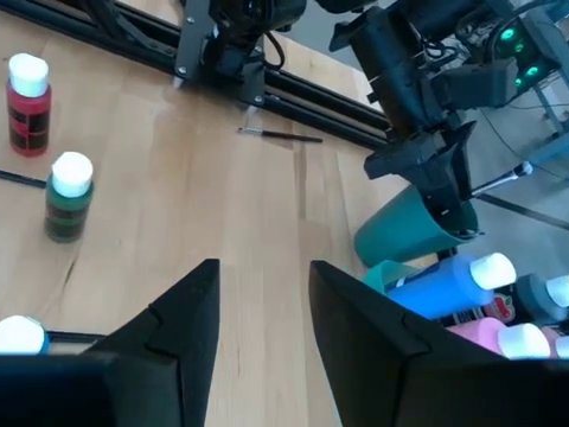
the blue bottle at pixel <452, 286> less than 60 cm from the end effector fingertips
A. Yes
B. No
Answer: A
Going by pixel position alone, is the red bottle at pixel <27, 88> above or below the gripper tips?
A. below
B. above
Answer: B
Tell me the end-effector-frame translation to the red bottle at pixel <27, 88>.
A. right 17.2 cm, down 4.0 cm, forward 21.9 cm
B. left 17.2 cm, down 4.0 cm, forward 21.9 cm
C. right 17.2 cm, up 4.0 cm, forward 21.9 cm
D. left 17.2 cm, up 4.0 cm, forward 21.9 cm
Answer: D
